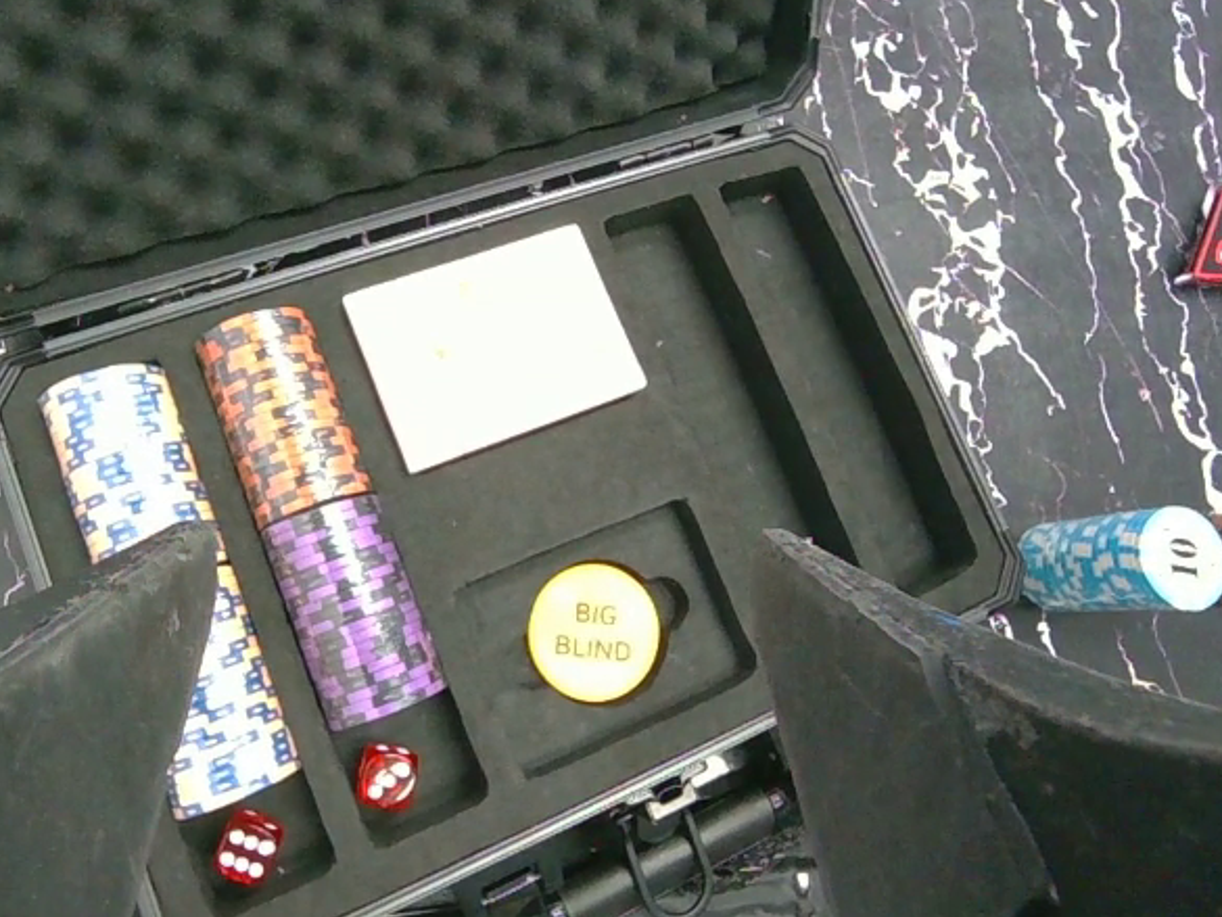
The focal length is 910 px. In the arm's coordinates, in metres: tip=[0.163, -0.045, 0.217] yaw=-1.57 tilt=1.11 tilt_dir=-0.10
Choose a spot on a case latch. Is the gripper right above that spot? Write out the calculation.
Case latch: pixel (679, 847)
Spot straight below the gripper: (394, 589)
Error right in the image ≈ 0.112 m
Error up in the image ≈ -0.089 m
Image right, in the arm's axes = (cos(yaw), sin(yaw)) = (cos(-1.57), sin(-1.57)) = (0.001, -1.000)
Image up, in the arm's axes = (-sin(yaw), cos(yaw)) = (1.000, 0.001)
Move = error right * image right + error up * image up = 0.112 * (0.001, -1.000) + (-0.089) * (1.000, 0.001) = (-0.089, -0.112) m
Target = tip + move = (0.163, -0.045) + (-0.089, -0.112) = (0.074, -0.157) m
Distance to move = sqrt((-0.089)^2 + (-0.112)^2) = 0.143 m
Lined up (within 0.02 m)? 0.143 >= 0.02, so no
